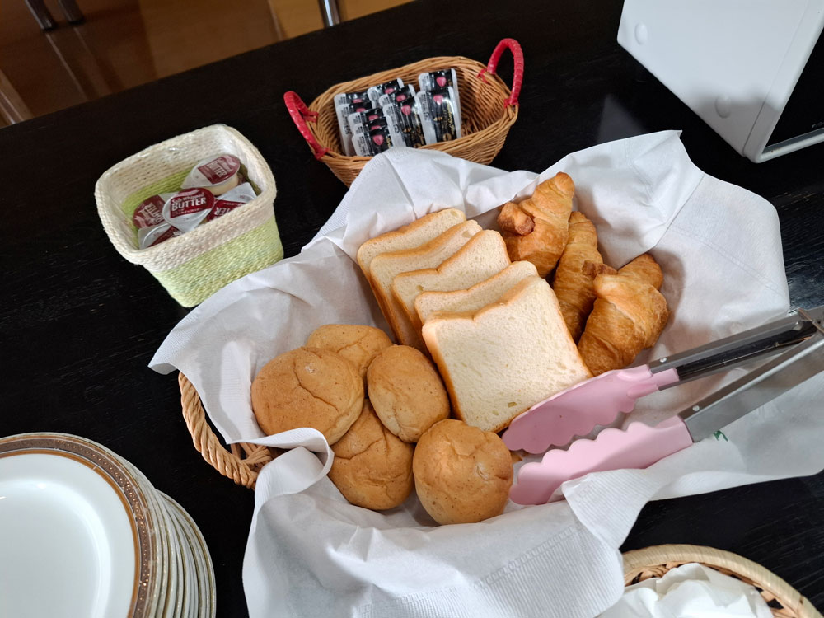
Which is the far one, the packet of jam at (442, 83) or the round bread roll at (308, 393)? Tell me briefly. The packet of jam, by depth.
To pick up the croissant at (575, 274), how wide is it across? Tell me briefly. 0.053 m or so.
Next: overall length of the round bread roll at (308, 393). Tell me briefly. About 0.087 m, I think.
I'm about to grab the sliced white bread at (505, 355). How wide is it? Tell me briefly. I'd say 0.116 m.
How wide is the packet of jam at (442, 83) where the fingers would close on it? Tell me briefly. Probably around 0.046 m.
